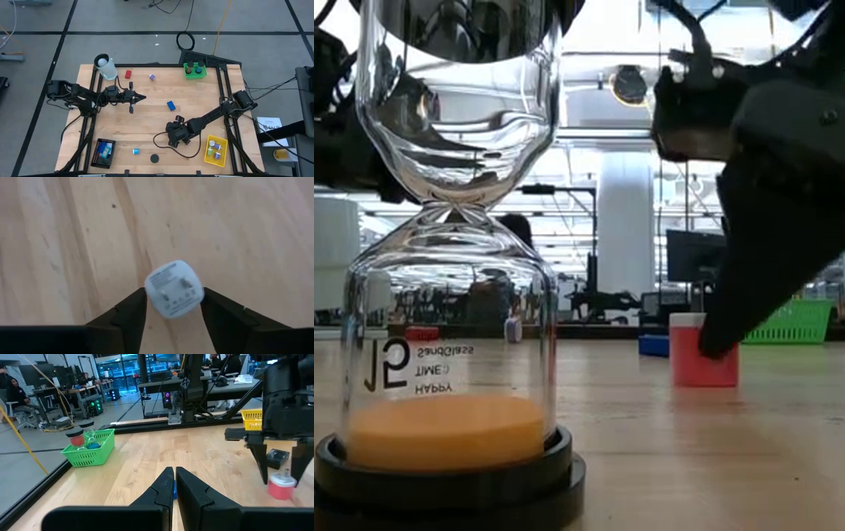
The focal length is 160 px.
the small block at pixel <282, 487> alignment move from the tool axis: 0.189 m to the right, then 0.095 m down
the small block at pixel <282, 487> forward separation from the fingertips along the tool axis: 0.118 m
